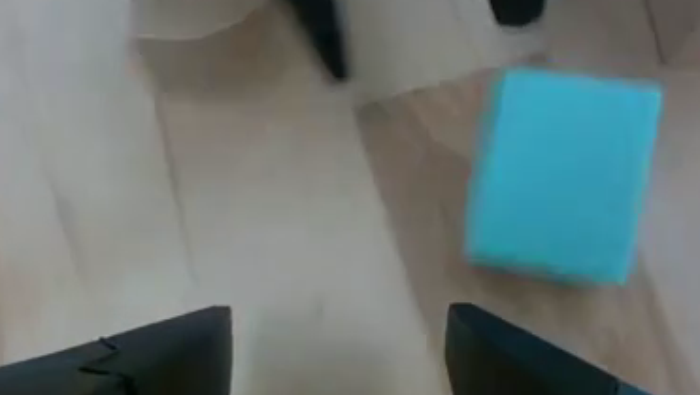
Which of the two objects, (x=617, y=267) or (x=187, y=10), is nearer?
(x=617, y=267)

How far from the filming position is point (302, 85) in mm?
147

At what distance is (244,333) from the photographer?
13.1cm

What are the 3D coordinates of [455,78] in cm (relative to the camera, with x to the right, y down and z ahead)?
(2.4, -2.8, 14.8)

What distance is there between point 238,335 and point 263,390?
0.042 ft

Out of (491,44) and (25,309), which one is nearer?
(25,309)

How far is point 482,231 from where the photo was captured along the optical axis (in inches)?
4.70

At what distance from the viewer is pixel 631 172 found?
0.121m

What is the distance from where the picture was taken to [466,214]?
0.459 ft

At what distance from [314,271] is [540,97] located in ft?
0.192

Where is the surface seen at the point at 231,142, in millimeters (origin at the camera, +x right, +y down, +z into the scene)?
(-28, -13, 142)

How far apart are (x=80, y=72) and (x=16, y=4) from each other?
0.028 m

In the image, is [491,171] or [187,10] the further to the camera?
[187,10]

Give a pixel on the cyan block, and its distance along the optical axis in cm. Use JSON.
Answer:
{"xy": [563, 172], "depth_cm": 12.2}

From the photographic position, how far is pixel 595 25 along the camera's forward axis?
0.151 metres

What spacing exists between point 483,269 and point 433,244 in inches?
0.47

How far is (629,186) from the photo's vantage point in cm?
12.0

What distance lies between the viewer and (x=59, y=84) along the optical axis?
14.5cm
